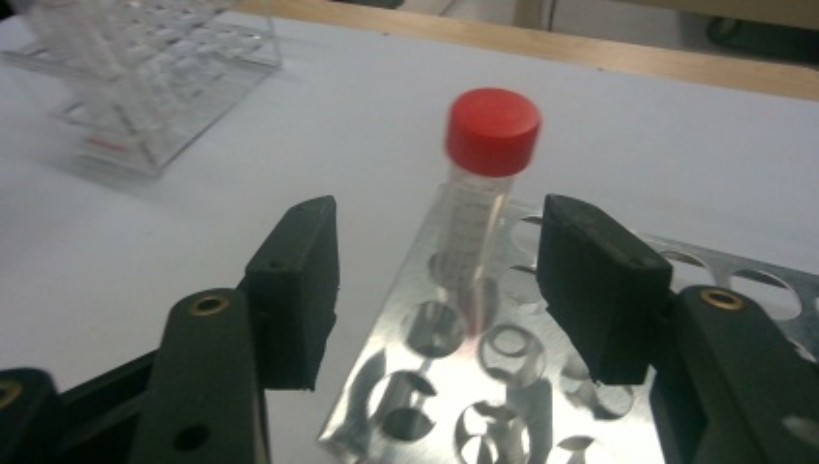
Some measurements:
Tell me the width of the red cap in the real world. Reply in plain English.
roughly 0.7 inches
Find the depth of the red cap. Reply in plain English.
Roughly 3.7 inches.
